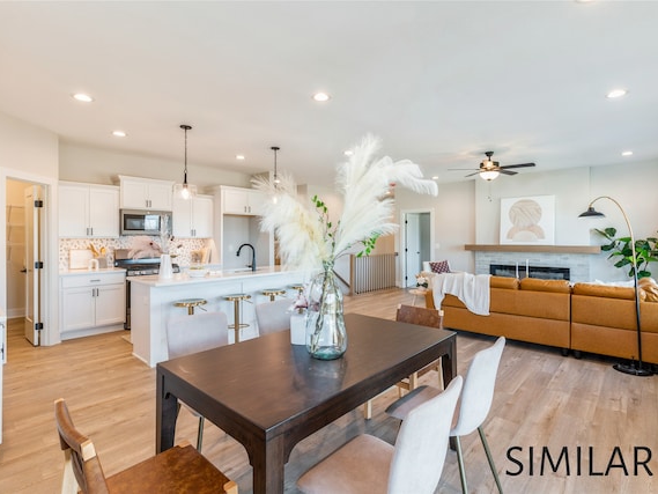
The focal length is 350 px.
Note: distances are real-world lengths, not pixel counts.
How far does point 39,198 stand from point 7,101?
4.86ft

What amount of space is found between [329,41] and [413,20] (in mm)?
577

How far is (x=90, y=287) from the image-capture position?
495 centimetres

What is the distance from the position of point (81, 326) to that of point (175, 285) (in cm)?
207

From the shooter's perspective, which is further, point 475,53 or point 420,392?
point 475,53

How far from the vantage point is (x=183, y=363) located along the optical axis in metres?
1.69

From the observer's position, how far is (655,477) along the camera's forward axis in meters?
1.91

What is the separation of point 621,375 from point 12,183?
8.96 m

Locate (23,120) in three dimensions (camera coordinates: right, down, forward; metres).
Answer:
(-3.40, -1.41, 4.11)

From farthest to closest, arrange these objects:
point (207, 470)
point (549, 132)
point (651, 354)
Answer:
1. point (549, 132)
2. point (651, 354)
3. point (207, 470)

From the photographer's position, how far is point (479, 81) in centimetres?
294

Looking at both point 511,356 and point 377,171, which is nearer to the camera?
point 377,171

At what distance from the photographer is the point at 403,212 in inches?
360

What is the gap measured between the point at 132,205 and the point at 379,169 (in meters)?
5.13

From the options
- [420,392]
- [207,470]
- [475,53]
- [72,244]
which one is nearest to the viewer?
[207,470]

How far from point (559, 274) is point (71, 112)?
8111 millimetres

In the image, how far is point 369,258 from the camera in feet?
28.7

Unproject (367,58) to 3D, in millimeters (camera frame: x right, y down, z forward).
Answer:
(289, -1398, 2594)

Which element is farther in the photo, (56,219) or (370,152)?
(56,219)

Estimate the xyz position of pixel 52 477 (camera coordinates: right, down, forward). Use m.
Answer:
(-1.55, 1.29, 2.06)

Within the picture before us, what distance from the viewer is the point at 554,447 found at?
7.20ft

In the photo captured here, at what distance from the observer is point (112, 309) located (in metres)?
5.12

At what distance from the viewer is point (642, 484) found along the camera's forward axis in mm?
1859
